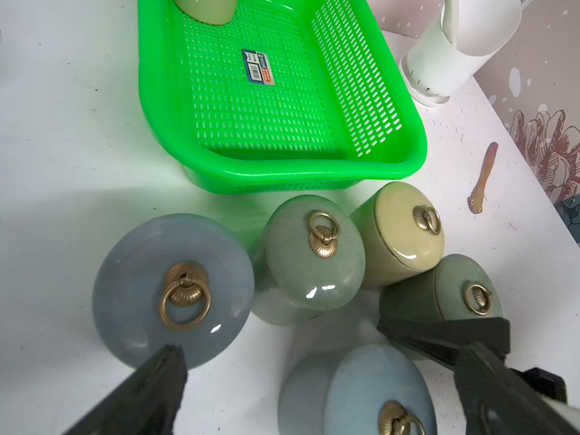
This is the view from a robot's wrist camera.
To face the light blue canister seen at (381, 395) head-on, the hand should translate 3.5 centimeters right and 9.2 centimeters down.
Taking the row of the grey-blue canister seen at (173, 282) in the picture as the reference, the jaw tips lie below it.
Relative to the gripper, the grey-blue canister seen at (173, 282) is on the left.
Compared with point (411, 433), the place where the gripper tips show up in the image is higher.
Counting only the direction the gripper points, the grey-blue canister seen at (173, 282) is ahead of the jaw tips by 5.1 centimeters.
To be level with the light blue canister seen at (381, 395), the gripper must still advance 4.1 centimeters.
